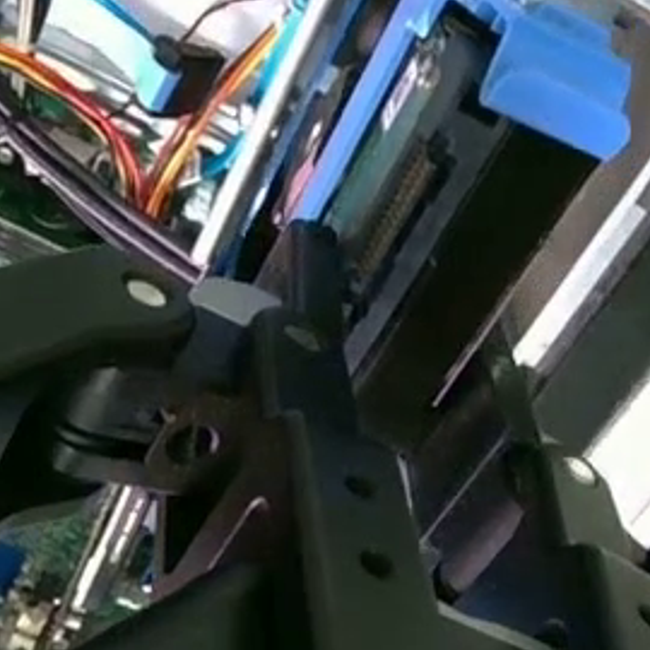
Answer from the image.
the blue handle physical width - 1.8 cm
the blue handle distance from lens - 12.0 cm
